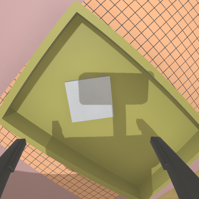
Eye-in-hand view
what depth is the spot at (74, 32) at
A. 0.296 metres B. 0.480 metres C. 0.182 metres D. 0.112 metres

C

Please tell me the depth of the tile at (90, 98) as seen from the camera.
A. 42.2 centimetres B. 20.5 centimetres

B

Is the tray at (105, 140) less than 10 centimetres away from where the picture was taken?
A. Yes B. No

B

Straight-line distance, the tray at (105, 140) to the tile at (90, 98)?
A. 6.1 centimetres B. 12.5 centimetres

A

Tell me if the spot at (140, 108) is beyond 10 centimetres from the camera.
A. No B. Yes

B

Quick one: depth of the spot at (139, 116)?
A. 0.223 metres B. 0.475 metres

A

